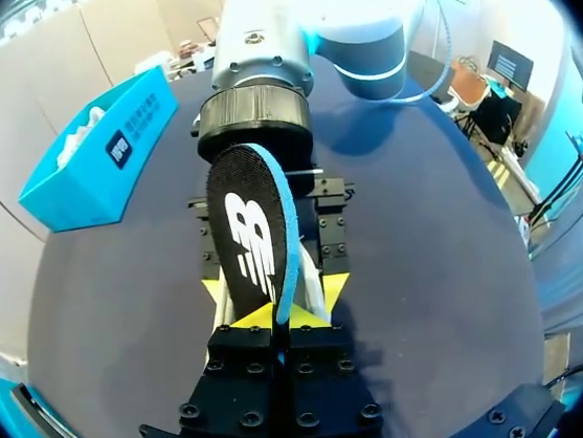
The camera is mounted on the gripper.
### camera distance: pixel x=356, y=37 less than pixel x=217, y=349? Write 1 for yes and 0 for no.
0

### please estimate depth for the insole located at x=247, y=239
10.5 centimeters

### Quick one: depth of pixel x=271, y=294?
10.2 centimeters

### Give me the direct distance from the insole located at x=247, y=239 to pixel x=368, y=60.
22.4 centimeters

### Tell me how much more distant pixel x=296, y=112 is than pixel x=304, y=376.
4.6 centimeters

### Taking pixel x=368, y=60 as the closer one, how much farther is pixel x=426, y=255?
3.2 centimeters

